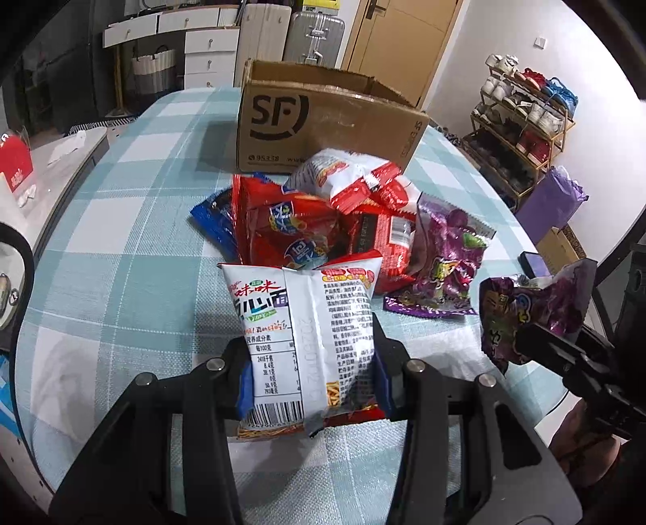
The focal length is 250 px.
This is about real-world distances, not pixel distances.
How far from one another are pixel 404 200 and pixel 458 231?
0.311 ft

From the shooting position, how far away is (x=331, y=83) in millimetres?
364

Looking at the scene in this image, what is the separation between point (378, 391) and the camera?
0.264 ft

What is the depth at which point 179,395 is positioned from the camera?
0.209ft

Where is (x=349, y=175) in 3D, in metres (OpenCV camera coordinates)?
(0.030, -0.071, 0.215)

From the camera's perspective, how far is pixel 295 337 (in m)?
0.090

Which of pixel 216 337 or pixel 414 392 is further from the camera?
pixel 216 337

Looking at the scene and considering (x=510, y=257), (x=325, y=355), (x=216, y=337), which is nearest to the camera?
(x=325, y=355)

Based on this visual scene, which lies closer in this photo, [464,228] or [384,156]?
[464,228]

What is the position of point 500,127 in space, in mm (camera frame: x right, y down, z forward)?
(1421, -978, 1339)

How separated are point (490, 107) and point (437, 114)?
1102 mm

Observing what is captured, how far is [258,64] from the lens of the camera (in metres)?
0.310

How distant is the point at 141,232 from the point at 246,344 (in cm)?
20.3

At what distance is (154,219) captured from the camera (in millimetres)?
224

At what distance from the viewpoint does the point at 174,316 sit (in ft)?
0.563

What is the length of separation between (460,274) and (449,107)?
2.904m

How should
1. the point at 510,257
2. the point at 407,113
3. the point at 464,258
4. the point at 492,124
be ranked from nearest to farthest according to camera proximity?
the point at 464,258 < the point at 407,113 < the point at 510,257 < the point at 492,124

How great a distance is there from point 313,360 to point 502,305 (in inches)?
5.93

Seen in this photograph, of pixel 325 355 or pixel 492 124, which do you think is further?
pixel 492 124

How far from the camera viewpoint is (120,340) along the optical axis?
14.5cm

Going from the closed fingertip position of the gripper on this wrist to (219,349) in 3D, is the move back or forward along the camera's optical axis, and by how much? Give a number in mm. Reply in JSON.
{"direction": "forward", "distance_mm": 36}

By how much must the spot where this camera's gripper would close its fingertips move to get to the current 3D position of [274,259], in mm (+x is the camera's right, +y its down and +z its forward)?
(-32, -31, 59)

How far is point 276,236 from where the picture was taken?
0.589 feet

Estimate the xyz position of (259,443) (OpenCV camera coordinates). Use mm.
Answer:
(-39, 128, 130)

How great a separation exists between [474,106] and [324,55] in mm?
1582

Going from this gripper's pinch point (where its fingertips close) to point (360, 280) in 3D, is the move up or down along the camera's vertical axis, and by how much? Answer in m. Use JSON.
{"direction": "up", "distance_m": 0.024}

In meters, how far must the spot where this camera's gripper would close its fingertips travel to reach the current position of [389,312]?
0.113
